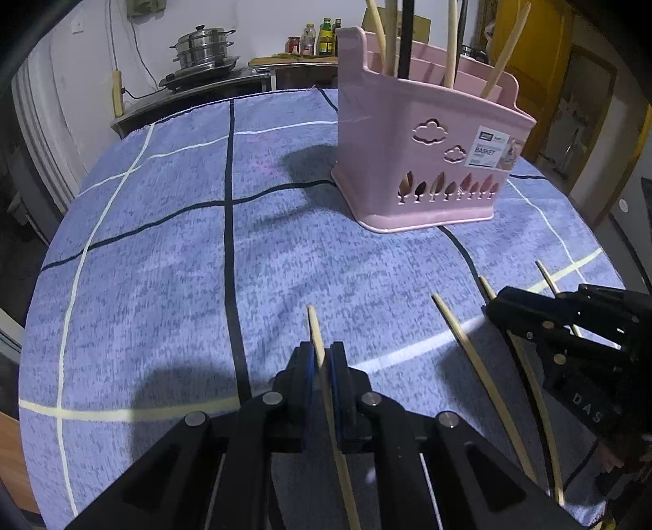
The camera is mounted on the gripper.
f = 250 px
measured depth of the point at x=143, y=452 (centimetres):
8.7
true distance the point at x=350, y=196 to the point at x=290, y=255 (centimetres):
6.9
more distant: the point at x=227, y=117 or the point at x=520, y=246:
point at x=227, y=117
